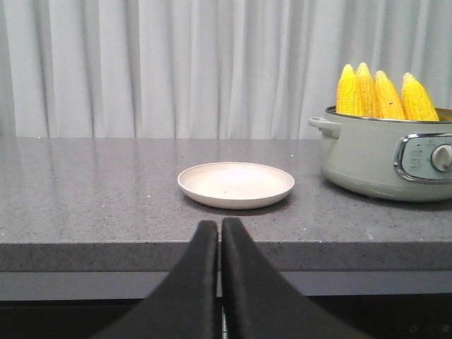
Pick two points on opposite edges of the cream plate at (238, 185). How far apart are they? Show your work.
Physical size ≈ 18.7 cm
Edge pixels: (178, 185), (294, 185)
Size in the image = 294 - 178 = 116 px
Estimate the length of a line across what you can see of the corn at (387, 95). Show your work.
Physical size ≈ 4.3 cm
Edge pixels: (376, 99), (398, 93)
Size in the image = √((398 - 376)² + (99 - 93)²) = 23 px
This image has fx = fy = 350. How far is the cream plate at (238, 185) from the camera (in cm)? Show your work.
Distance = focal length · physical size / size in the image = 350 · 18.7 / 116 = 56.4 cm
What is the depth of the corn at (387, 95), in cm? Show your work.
Distance = focal length · physical size / size in the image = 350 · 4.3 / 23 = 65.4 cm
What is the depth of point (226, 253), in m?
0.098
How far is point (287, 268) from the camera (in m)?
0.447
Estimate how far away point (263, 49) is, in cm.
99.9
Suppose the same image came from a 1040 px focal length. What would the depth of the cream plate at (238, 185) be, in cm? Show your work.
Distance = focal length · physical size / size in the image = 1040 · 18.7 / 116 = 167.7 cm
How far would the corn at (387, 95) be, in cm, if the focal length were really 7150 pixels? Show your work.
Distance = focal length · physical size / size in the image = 7150 · 4.3 / 23 = 1336.7 cm
